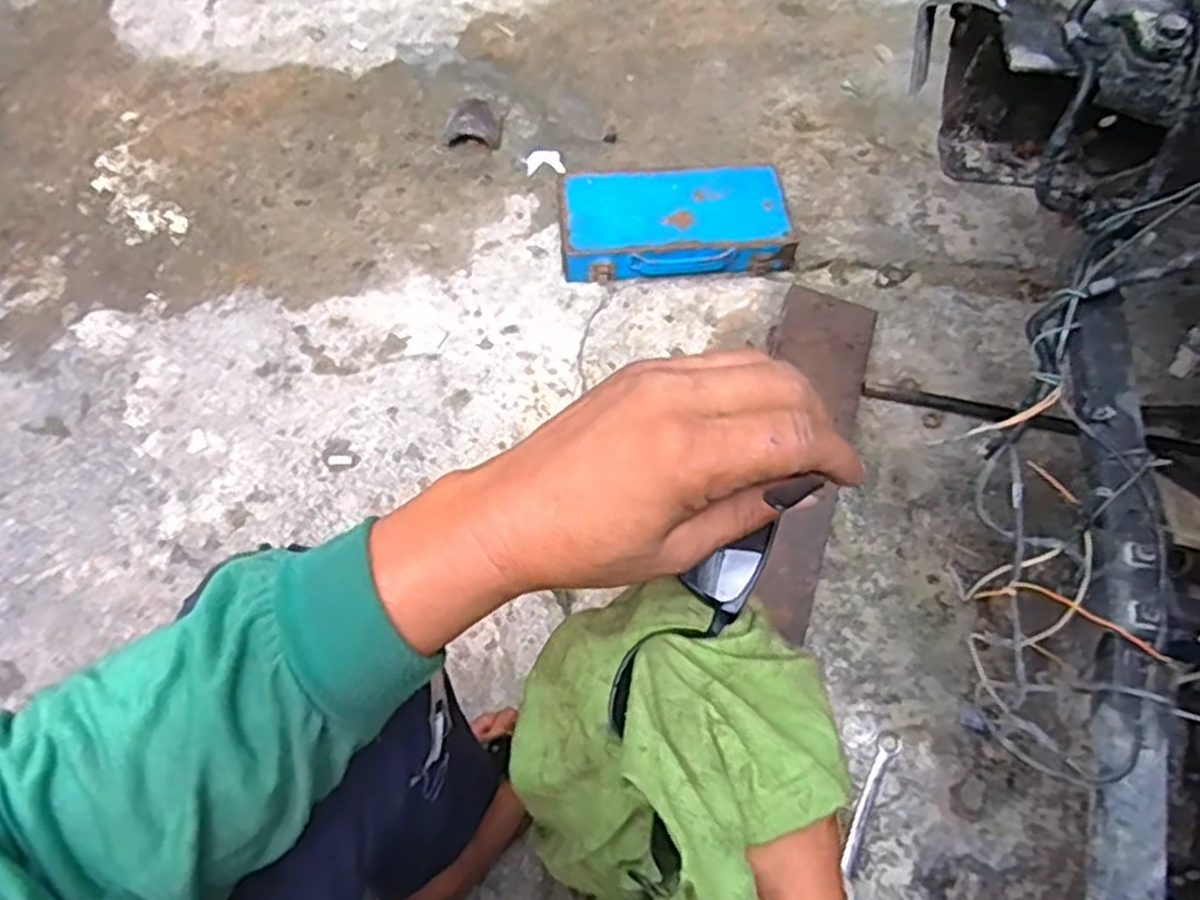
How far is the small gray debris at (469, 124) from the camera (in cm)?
116.4
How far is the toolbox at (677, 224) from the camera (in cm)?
108.5
